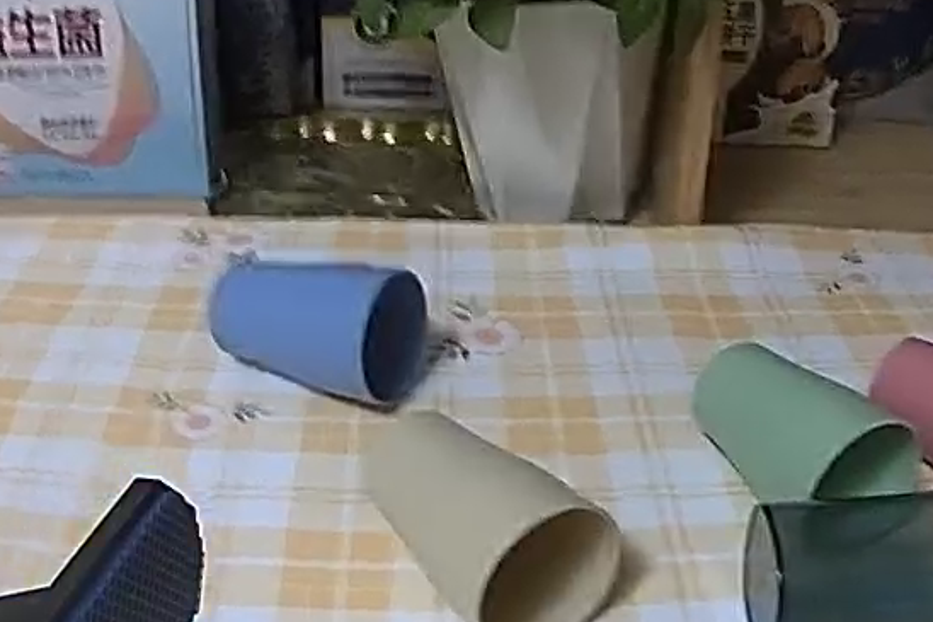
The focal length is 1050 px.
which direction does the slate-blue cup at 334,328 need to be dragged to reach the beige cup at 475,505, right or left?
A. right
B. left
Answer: A. right
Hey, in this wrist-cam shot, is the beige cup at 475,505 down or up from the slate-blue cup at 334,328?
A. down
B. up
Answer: A. down
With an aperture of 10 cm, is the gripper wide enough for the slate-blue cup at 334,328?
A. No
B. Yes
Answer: B. Yes
